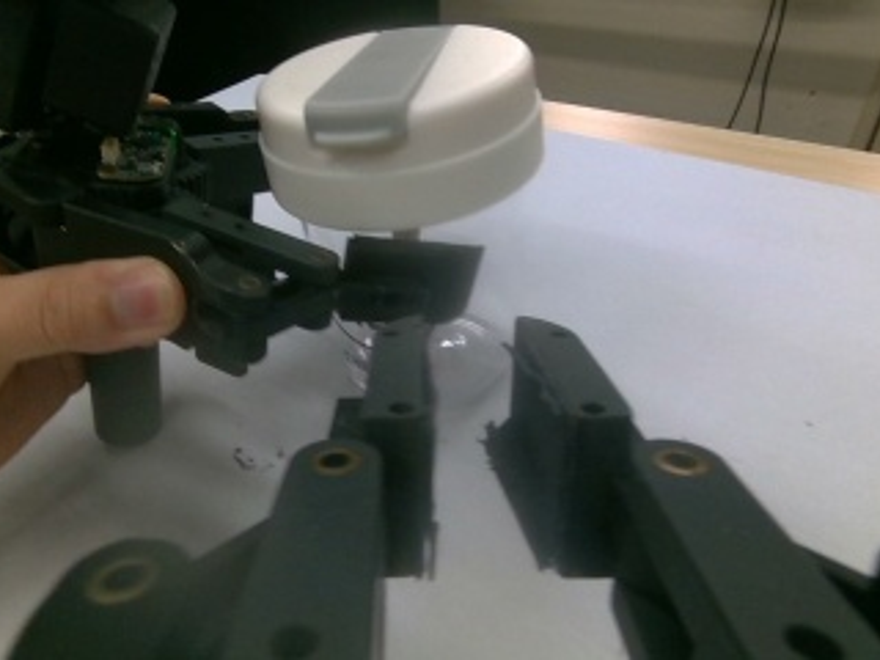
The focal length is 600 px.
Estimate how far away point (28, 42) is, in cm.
13.0
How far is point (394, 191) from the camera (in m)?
0.149
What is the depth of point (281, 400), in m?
0.234
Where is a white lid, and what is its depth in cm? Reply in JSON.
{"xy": [400, 108], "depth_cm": 13.8}
